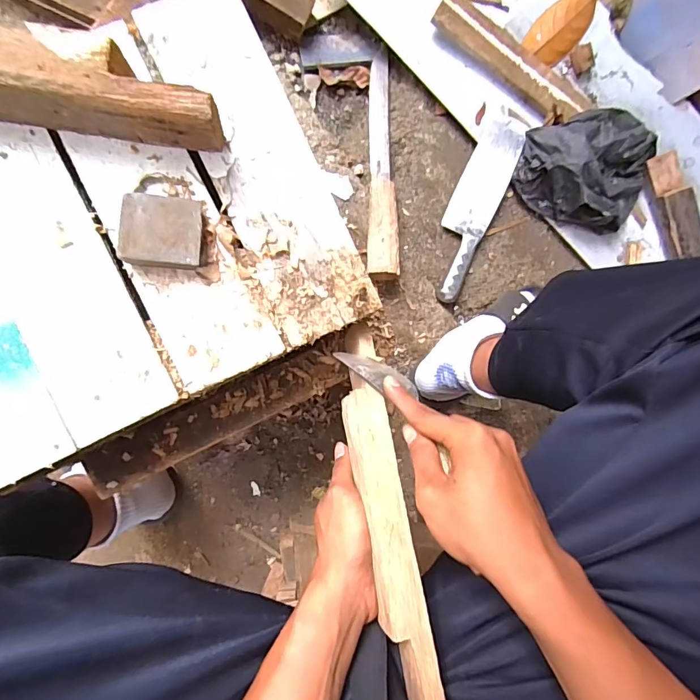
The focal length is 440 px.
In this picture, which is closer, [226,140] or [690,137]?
[226,140]

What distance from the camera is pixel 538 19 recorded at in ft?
2.287

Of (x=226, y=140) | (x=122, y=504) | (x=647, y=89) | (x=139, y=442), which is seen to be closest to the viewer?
(x=226, y=140)

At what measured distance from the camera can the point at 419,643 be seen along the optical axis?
0.313 metres

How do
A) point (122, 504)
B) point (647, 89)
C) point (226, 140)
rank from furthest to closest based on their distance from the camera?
point (647, 89) > point (122, 504) > point (226, 140)

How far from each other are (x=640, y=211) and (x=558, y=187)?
7.80 inches

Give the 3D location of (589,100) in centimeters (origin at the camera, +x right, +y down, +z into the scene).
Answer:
(40.1, -41.8, 73.7)

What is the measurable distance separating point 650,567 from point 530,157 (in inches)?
24.36

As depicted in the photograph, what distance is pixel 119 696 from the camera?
254 mm

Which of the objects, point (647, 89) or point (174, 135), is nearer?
point (174, 135)

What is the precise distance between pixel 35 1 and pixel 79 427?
62.8cm

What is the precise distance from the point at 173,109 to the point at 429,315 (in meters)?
0.510

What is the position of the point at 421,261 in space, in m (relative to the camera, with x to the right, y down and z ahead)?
(0.117, -0.145, 0.723)

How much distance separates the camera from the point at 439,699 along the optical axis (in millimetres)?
304

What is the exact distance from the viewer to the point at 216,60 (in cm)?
34.8

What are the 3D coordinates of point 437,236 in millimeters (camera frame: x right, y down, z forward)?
(144, -187, 727)

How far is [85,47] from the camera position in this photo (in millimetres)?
282

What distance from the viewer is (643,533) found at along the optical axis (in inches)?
10.68

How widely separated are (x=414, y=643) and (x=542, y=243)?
657mm

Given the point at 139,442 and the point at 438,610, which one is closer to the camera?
the point at 438,610

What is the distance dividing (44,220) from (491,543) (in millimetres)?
392

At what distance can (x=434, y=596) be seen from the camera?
0.364m

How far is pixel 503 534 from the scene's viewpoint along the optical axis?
10.65 inches
